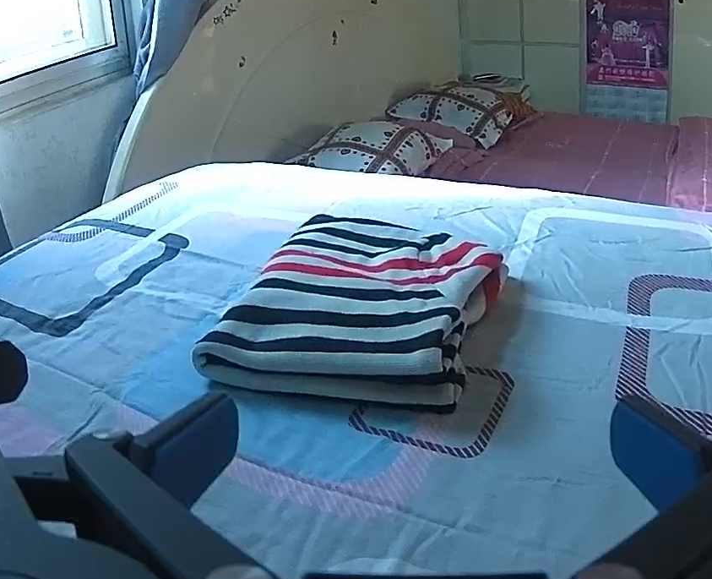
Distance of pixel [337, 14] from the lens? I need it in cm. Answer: 186.5 cm.
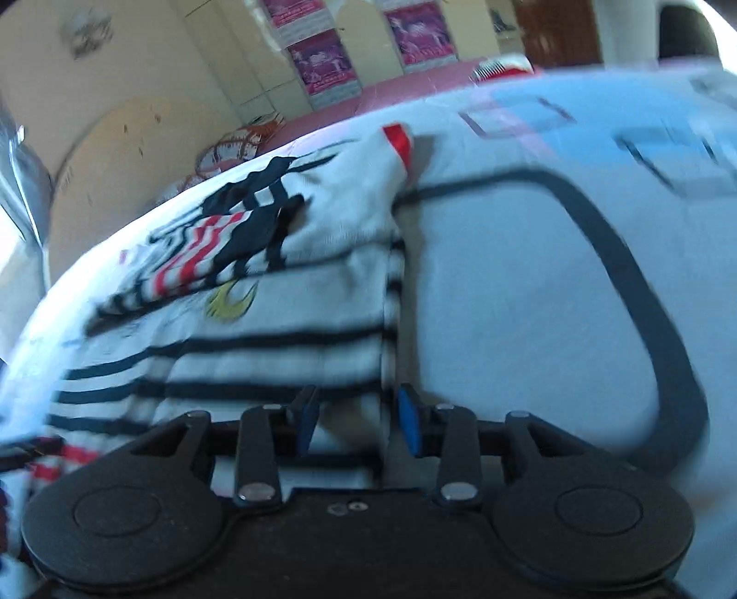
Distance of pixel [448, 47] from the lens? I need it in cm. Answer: 191.0 cm.
